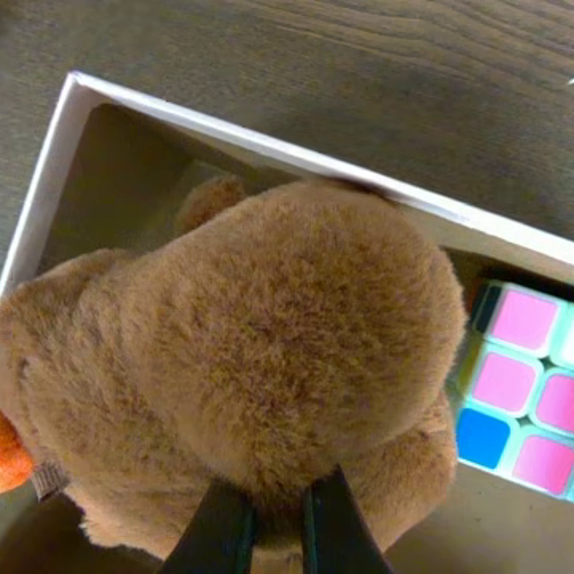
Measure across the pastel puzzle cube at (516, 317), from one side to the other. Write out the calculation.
Physical span ≈ 1.7 cm
Edges: (507, 345), (527, 289)
Apparent span = √((527 − 507)² + (345 − 289)²) = 59 px
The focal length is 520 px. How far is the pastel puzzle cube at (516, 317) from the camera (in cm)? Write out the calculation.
Depth = focal length × physical span / apparent span = 520 × 1.7 / 59 = 15.0 cm
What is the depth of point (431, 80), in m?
0.212
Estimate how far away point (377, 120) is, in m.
0.216
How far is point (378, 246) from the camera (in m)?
0.085
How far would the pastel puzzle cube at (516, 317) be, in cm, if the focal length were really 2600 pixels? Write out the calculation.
Depth = focal length × physical span / apparent span = 2600 × 1.7 / 59 = 74.9 cm
